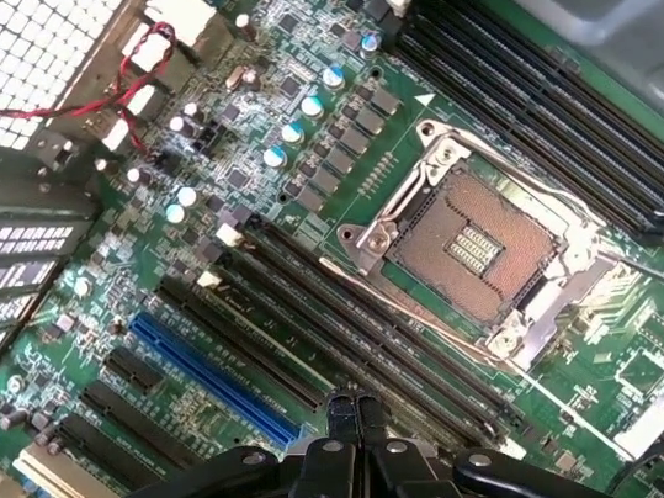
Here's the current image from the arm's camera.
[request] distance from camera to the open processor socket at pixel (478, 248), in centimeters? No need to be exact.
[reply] 21
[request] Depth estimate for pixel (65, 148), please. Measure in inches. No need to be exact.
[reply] 7
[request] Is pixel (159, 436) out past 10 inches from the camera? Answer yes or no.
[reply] No.
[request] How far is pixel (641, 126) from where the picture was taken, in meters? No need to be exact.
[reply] 0.20
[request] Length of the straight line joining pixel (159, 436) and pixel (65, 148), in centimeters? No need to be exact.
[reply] 13
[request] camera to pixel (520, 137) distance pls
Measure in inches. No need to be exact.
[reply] 8
